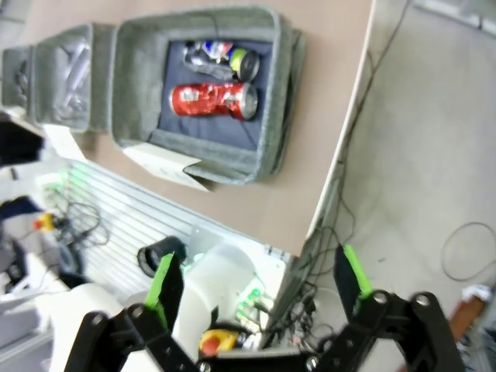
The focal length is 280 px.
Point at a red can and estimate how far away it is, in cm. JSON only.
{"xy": [236, 98], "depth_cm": 36.4}
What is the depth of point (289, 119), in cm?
38.1
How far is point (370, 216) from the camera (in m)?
1.188
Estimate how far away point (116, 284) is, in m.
0.867
